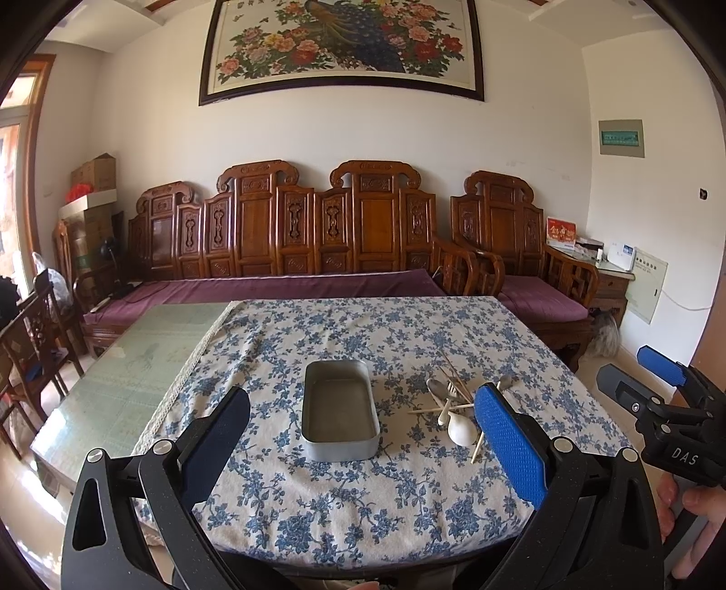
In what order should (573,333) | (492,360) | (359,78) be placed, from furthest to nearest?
1. (359,78)
2. (573,333)
3. (492,360)

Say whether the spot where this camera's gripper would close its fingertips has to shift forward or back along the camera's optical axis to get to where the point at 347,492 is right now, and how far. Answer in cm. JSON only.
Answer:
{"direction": "forward", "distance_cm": 21.6}

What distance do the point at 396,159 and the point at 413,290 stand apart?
804mm

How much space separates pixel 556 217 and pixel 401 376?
1.865 meters

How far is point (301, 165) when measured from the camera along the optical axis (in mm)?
1460

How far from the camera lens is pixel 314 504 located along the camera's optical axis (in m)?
0.324

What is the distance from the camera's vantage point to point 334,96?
1293 mm

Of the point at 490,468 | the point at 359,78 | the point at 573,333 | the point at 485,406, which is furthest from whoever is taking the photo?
the point at 359,78

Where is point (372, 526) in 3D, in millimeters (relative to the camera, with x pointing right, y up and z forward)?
(14, -295, 295)

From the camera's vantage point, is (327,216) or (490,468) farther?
(327,216)

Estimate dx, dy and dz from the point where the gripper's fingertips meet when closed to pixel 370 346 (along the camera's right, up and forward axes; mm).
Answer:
(20, -59, 576)

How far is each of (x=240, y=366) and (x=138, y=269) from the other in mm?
1621

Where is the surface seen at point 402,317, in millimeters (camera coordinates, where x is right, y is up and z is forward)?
(122, -27, 848)

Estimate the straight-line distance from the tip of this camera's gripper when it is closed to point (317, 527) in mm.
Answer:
312

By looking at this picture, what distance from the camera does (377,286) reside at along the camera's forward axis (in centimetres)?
138.1

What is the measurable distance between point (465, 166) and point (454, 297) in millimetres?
1025

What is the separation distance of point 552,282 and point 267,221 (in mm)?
1806

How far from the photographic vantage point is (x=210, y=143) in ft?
4.387

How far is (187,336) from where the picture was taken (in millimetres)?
722

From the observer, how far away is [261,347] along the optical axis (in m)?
0.687

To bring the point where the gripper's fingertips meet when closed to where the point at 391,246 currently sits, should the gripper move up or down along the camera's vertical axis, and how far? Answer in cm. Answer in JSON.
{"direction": "up", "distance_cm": 39.4}

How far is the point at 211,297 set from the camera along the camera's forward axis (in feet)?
4.112

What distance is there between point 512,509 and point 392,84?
6.227ft

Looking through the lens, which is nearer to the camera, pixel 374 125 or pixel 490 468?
pixel 490 468

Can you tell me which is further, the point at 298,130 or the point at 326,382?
the point at 298,130

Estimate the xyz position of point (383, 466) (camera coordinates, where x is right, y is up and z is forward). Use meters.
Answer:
(0.032, -0.248, 0.391)

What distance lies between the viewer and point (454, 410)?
1.635 feet
